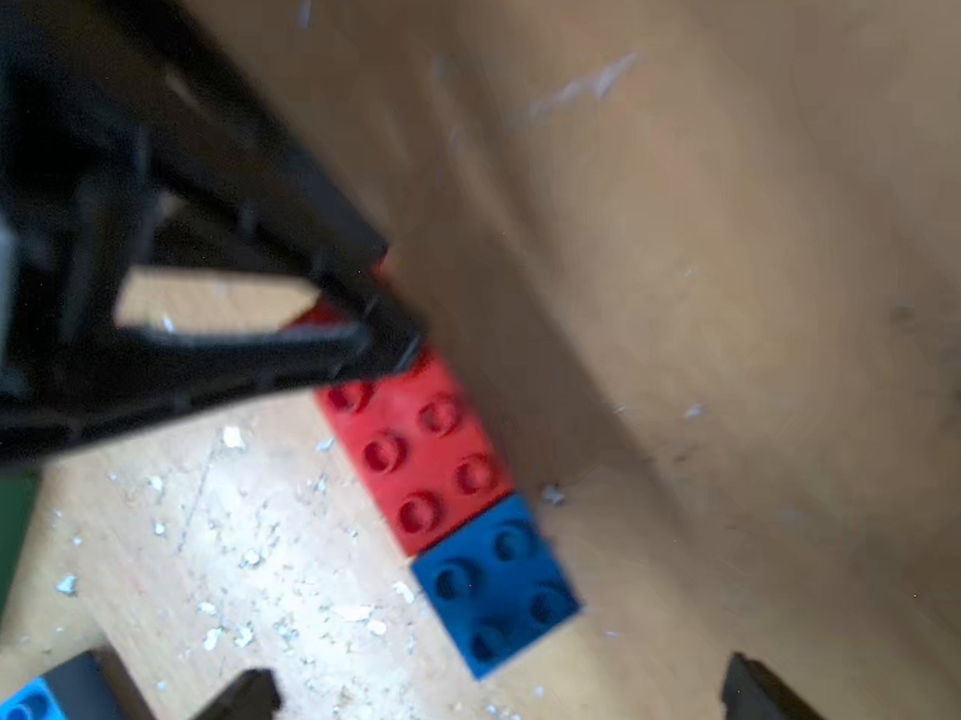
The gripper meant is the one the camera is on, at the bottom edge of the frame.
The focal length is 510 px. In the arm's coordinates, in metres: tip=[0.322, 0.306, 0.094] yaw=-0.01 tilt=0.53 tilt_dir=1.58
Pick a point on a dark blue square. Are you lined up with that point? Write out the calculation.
Dark blue square: pixel (492, 580)
Where the gripper would land: (488, 642)
Offset right in the picture ≈ 0.001 m
Offset up in the picture ≈ 0.014 m
Picture right, in the arm's axes = (cos(yaw), sin(yaw)) = (cos(-0.01), sin(-0.01)) = (1.000, -0.010)
Picture up, in the arm's axes = (-sin(yaw), cos(yaw)) = (0.010, 1.000)
Move = offset right · picture right + offset up · picture up = 0.001 · (1.000, -0.010) + 0.014 · (0.010, 1.000) = (0.001, 0.014) m
New position = tip + move = (0.322, 0.306) + (0.001, 0.014) = (0.323, 0.320) m
Distance to move = √(0.001² + 0.014²) = 0.014 m
Lined up (within 0.02 m)? 0.014 < 0.02, so yes
